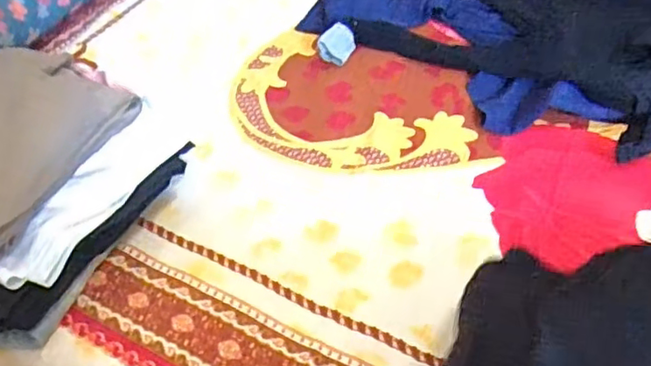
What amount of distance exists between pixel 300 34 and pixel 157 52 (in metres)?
0.254

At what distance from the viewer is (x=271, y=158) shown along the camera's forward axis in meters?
0.825

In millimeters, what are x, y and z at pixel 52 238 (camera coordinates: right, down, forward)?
(-292, 59, 630)

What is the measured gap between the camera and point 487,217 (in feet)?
2.475

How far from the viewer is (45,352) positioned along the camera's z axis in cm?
65.8

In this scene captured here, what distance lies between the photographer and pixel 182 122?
2.808 ft

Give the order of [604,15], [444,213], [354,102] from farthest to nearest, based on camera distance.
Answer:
[604,15] > [354,102] > [444,213]

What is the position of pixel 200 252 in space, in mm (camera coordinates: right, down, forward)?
(-154, 86, 727)

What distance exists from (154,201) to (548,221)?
51.0 cm

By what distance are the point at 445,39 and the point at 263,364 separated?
0.653 metres

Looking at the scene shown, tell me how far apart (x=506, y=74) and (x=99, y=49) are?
2.276 feet

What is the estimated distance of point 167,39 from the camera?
1.073 meters

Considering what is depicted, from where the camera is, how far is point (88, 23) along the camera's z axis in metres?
1.075

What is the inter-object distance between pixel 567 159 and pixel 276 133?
41.7cm

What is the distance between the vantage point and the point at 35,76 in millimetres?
735

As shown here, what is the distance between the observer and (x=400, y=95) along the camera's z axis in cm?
92.5

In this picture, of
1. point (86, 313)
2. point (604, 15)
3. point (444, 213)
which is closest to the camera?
point (86, 313)

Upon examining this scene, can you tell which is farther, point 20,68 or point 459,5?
point 459,5

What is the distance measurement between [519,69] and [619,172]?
23.8 centimetres

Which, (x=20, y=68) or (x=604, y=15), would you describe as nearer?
(x=20, y=68)

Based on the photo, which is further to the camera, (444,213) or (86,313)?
(444,213)

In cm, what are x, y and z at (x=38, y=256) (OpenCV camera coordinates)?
(-30.5, 7.8, 62.7)

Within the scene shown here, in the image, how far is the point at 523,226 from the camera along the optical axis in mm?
754
